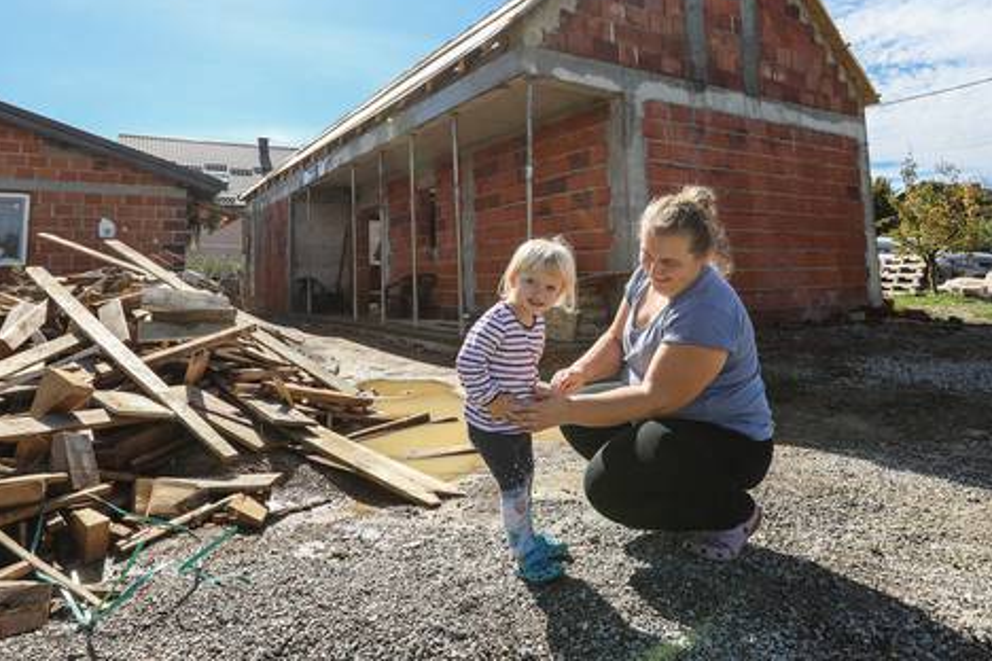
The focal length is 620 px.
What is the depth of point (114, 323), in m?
4.707
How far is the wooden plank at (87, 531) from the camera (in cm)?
251.4
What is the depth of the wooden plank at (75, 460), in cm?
290.6
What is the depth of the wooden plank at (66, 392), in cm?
316.2
